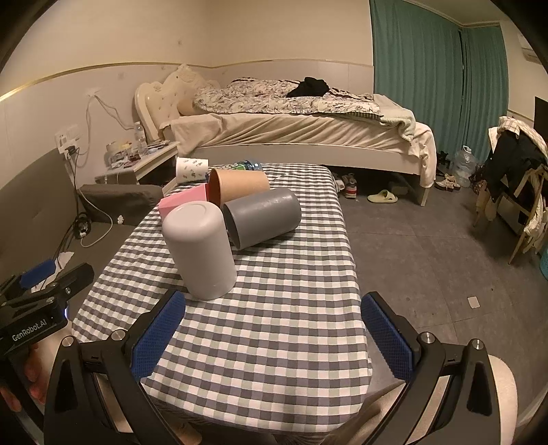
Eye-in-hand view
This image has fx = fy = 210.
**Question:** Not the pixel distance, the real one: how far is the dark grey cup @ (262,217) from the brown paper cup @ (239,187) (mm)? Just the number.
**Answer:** 70

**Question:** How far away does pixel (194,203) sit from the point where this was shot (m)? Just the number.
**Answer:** 0.222

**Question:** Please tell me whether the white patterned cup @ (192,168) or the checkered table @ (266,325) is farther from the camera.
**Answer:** white patterned cup

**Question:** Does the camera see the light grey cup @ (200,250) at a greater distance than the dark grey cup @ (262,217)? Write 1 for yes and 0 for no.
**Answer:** 0

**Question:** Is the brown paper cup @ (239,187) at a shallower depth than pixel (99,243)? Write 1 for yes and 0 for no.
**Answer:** 1

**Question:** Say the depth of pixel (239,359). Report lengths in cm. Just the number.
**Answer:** 17.9

